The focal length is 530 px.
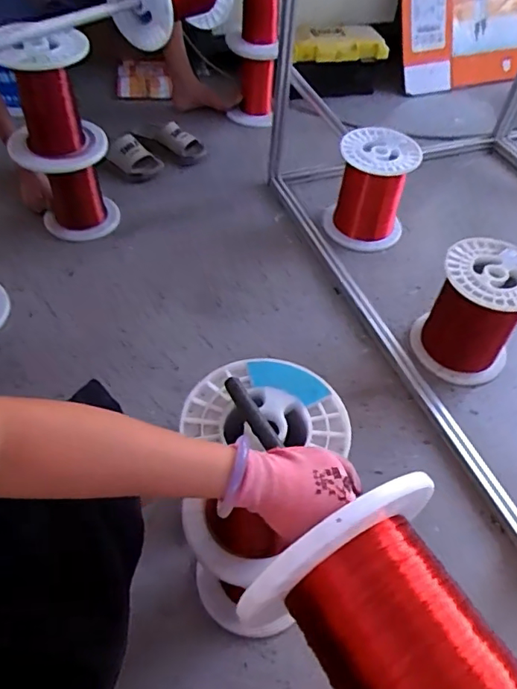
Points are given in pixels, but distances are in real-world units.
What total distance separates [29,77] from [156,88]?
0.79 metres

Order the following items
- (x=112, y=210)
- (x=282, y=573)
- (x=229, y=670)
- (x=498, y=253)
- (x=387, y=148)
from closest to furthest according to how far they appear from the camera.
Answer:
(x=282, y=573)
(x=229, y=670)
(x=498, y=253)
(x=387, y=148)
(x=112, y=210)

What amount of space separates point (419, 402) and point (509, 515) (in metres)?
0.26

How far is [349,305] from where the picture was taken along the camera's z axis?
48.76 inches

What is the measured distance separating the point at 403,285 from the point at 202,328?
1.671ft

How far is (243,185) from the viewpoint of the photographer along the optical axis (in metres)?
1.49

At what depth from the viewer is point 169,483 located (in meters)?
0.42

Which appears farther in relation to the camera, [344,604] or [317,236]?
[317,236]

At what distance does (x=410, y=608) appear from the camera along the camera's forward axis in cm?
38.0

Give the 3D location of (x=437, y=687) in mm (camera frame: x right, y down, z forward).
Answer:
(119, 229, 354)

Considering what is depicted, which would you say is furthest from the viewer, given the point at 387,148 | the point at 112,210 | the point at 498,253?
the point at 112,210

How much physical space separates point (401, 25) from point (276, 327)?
1296 mm

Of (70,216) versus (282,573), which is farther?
(70,216)

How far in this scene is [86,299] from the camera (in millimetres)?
1238

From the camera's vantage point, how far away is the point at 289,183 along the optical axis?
1505 millimetres

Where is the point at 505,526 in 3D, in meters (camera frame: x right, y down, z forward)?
(0.430, 0.317, 0.923)

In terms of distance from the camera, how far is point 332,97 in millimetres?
1839

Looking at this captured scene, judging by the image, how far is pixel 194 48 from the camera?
172.0 centimetres

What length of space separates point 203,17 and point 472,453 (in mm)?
1203

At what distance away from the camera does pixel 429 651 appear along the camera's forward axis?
1.194 ft

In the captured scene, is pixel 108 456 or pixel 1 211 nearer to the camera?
pixel 108 456

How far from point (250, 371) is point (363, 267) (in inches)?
32.85

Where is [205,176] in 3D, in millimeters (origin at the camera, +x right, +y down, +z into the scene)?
(-153, -484, 1532)
